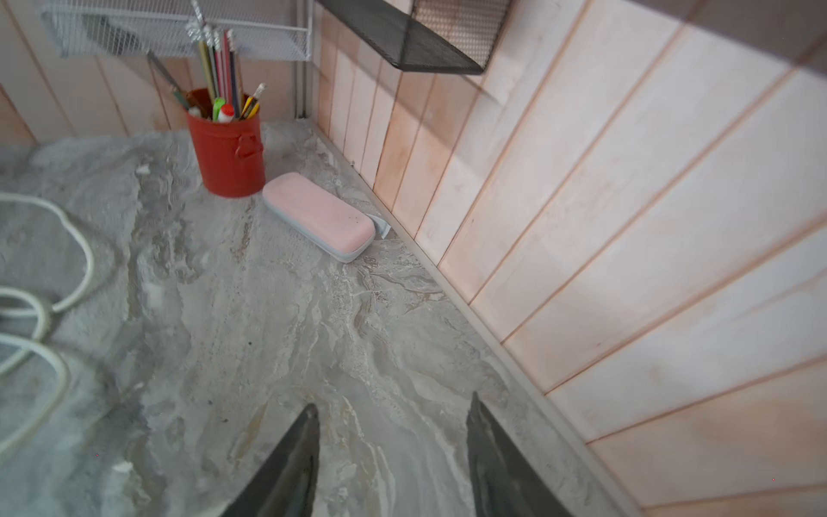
How much do the fingers need to go left or right to get in line with the pink case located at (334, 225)? Roughly is fine.

left by 9 centimetres

How far is the pink case from me, looking through this camera? Roughly is fine.

41 centimetres

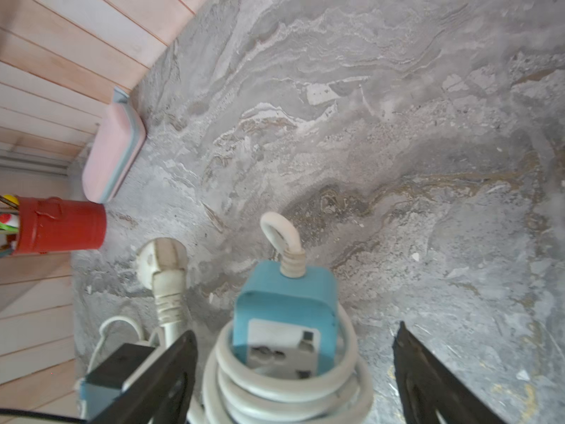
How much do the fingers need to go left or right to get in line with the pink case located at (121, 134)? Roughly is fine.

left by 28 centimetres

How far is the pink case from me, looking through this camera? Roughly is fine.

38 centimetres

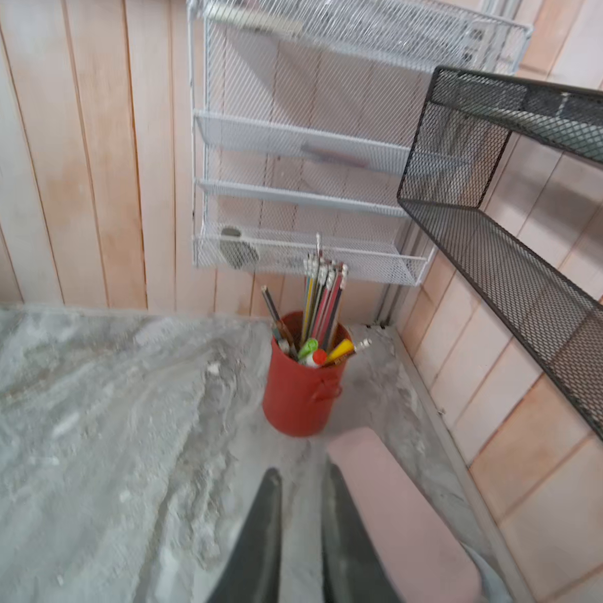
How far is the red pencil bucket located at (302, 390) from me, looking through this camera? Roughly is fine.

38 centimetres

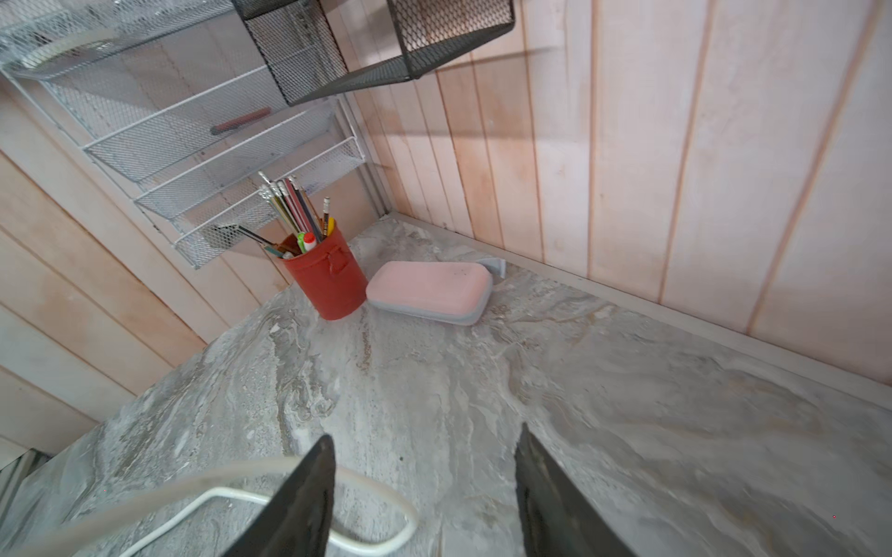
How far is the red pencil cup from me, looking through this camera? Roughly is fine.

43 centimetres

